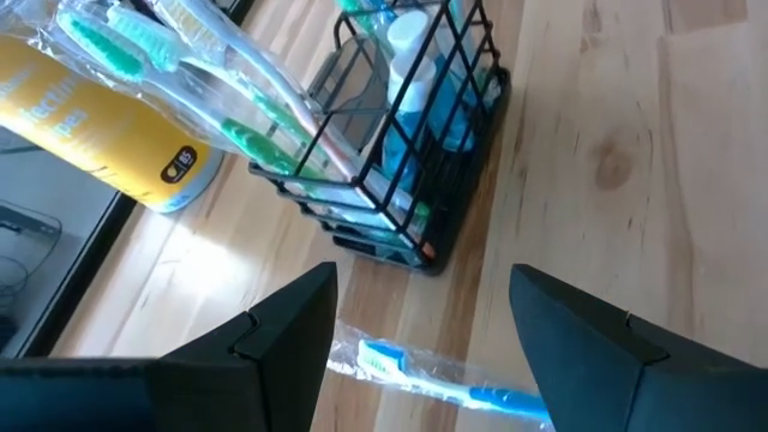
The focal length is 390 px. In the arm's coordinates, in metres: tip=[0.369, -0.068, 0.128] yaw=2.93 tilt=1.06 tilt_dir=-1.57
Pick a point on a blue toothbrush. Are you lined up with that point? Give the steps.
Blue toothbrush: at (442, 387)
Spot straight below the gripper: (487, 387)
Gap right in the picture: about -0.022 m
Gap up in the picture: about 0.002 m
Picture right, in the arm's axes = (cos(yaw), sin(yaw)) = (cos(2.93), sin(2.93)) = (-0.978, 0.210)
Picture up, in the arm's axes = (-sin(yaw), cos(yaw)) = (-0.210, -0.978)
Move = gap right * picture right + gap up * picture up = -0.022 * (-0.978, 0.210) + 0.002 * (-0.210, -0.978) = (0.021, -0.007) m
Target = tip + move = (0.369, -0.068) + (0.021, -0.007) = (0.390, -0.075) m
Length of the move = sqrt(0.021^2 + (-0.007)^2) = 0.022 m
Lined up (within 0.02 m)? 0.022 >= 0.02, so no
